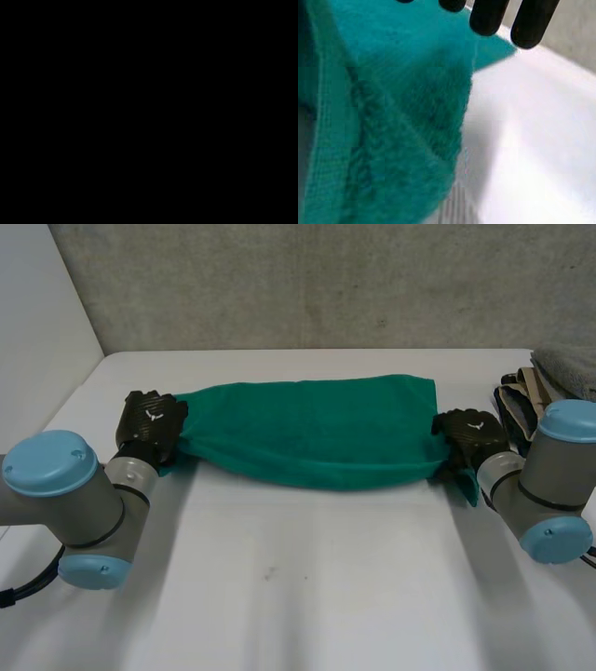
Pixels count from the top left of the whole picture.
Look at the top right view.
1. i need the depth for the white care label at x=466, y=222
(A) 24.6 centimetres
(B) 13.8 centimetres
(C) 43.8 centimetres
B
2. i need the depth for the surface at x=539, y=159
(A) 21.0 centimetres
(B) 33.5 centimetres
A
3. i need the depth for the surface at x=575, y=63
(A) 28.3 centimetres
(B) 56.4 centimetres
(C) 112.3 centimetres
B
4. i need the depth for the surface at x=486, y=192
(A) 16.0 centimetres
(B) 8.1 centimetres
A
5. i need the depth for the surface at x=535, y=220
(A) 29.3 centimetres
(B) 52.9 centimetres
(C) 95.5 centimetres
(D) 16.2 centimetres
D
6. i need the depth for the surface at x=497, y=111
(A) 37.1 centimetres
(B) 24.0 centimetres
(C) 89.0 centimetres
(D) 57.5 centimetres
B
